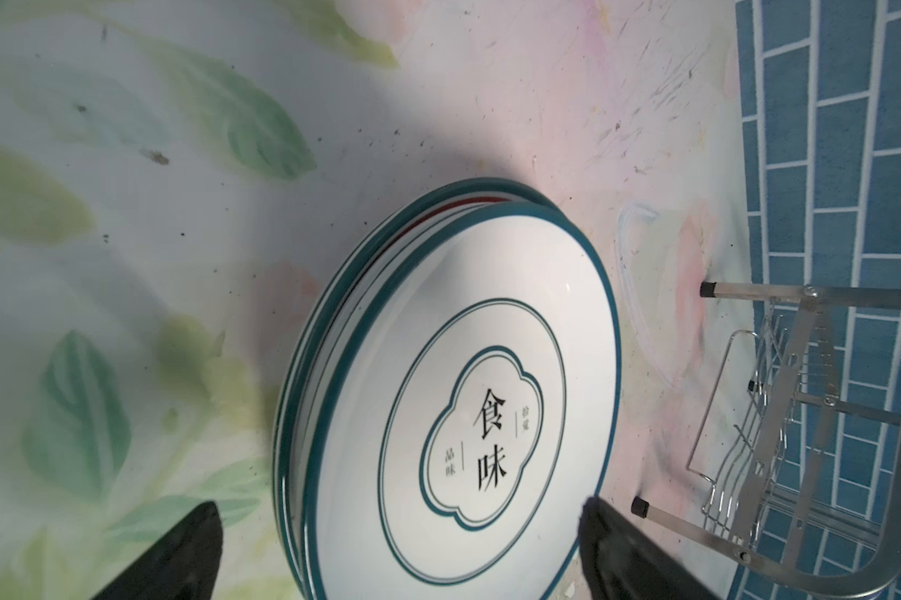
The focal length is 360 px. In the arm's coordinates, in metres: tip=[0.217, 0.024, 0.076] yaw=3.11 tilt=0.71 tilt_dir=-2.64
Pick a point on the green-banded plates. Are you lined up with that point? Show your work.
Green-banded plates: pixel (459, 377)
Going straight down, the gripper lands at: (352, 459)
Offset right in the image ≈ 0.056 m
Offset up in the image ≈ 0.011 m
Image right, in the arm's axes = (cos(yaw), sin(yaw)) = (cos(3.11), sin(3.11)) = (-1.000, 0.032)
Image up, in the arm's axes = (-sin(yaw), cos(yaw)) = (-0.032, -1.000)
Move = offset right · image right + offset up · image up = 0.056 · (-1.000, 0.032) + 0.011 · (-0.032, -1.000) = (-0.056, -0.009) m
Target = tip + move = (0.217, 0.024) + (-0.056, -0.009) = (0.161, 0.015) m
Distance to move = √((-0.056)² + (-0.009)²) = 0.057 m
Lined up (within 0.02 m)? 0.057 ≥ 0.02, so no
